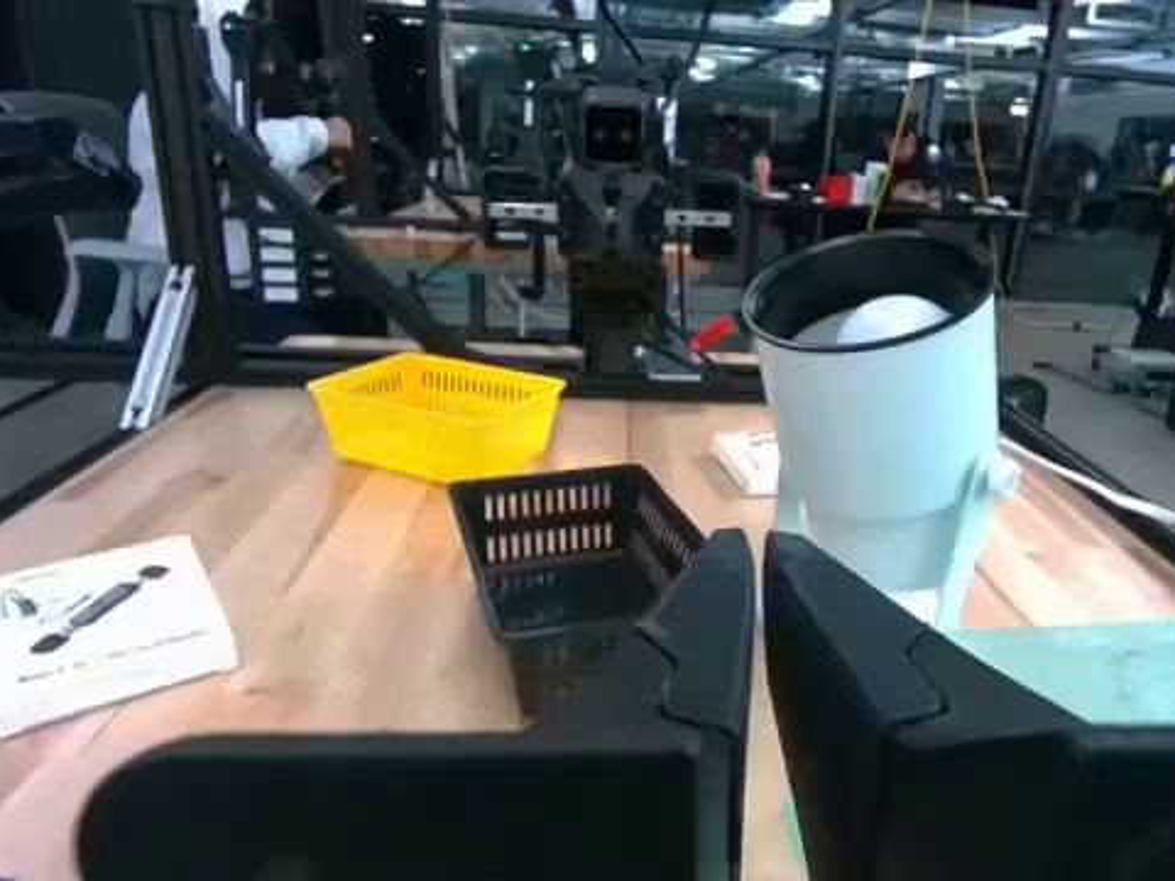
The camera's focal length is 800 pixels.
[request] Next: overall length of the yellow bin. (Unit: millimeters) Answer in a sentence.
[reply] The actual length of the yellow bin is close to 162 mm.
